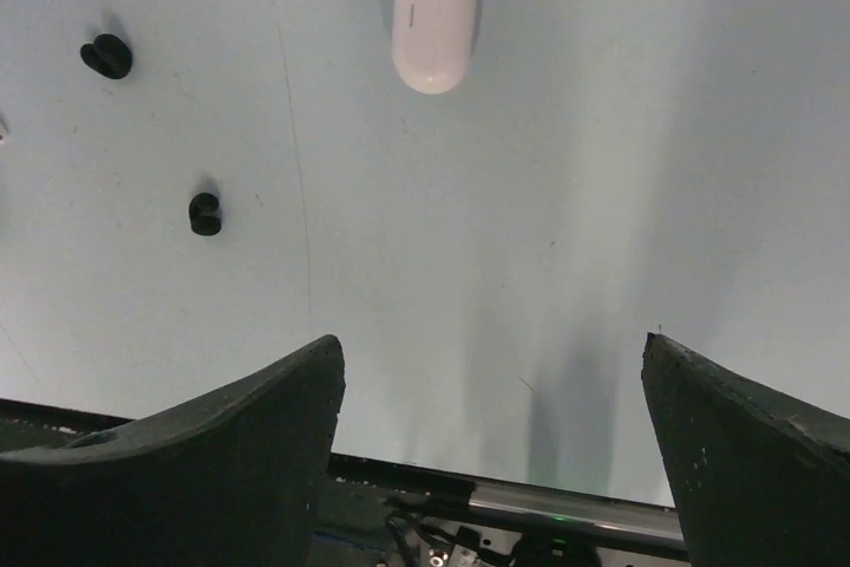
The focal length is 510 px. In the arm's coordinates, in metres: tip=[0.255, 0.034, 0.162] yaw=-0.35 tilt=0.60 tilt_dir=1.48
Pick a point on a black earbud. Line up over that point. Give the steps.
Black earbud: pixel (105, 53)
Going straight down, the gripper lands at: (539, 237)
Error right in the image ~ -0.249 m
Error up in the image ~ 0.101 m
Image right, in the arm's axes = (cos(yaw), sin(yaw)) = (cos(-0.35), sin(-0.35)) = (0.939, -0.343)
Image up, in the arm's axes = (-sin(yaw), cos(yaw)) = (0.343, 0.939)
Move = error right * image right + error up * image up = -0.249 * (0.939, -0.343) + 0.101 * (0.343, 0.939) = (-0.199, 0.180) m
Target = tip + move = (0.255, 0.034) + (-0.199, 0.180) = (0.056, 0.214) m
Length of the move = sqrt((-0.199)**2 + 0.180**2) = 0.268 m
Lined up already (within 0.02 m)? 0.268 >= 0.02, so no
